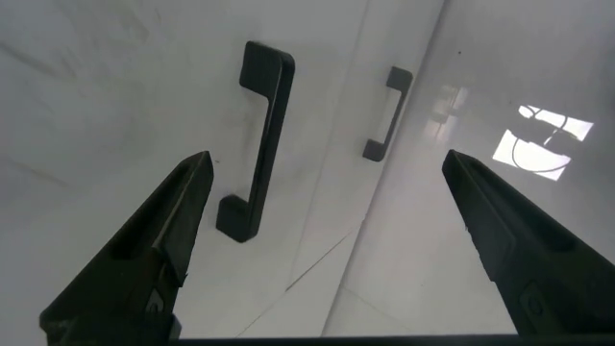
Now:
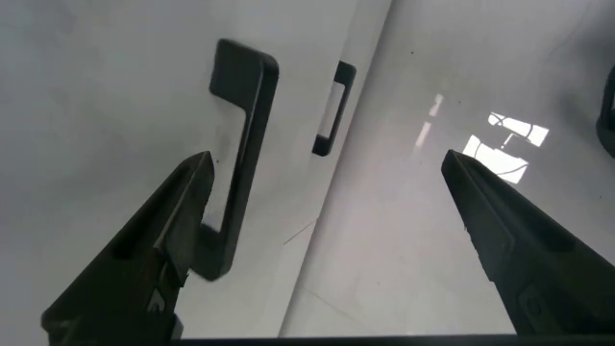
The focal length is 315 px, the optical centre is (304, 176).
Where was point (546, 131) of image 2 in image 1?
[587, 124]
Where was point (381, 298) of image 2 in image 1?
[421, 298]
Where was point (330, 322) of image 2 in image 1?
[369, 322]
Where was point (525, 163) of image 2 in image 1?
[568, 160]
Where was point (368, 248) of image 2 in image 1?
[406, 248]
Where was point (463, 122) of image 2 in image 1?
[501, 120]
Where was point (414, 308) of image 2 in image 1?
[456, 307]
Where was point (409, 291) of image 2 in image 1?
[450, 291]
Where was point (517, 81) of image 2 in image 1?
[557, 76]
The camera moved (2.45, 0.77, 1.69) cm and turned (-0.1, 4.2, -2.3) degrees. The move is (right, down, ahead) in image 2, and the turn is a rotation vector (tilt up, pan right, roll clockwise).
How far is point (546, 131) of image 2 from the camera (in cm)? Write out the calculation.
Match in image 1: (587, 124)
Lens distortion: small
Without the rotation = (587, 124) rotated by (0.1, -4.2, 2.3) degrees = (550, 137)
Disparity in y = 137 - 131 = 6 px, too small to triangulate
Depth by eye ≈ 42.6 cm
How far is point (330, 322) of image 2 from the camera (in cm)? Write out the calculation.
Match in image 1: (369, 322)
Lens distortion: small
Without the rotation = (369, 322) rotated by (0.1, -4.2, 2.3) degrees = (339, 322)
Disparity in x = 339 - 330 = 9 px, too small to triangulate
Depth by eye ≈ 66.8 cm
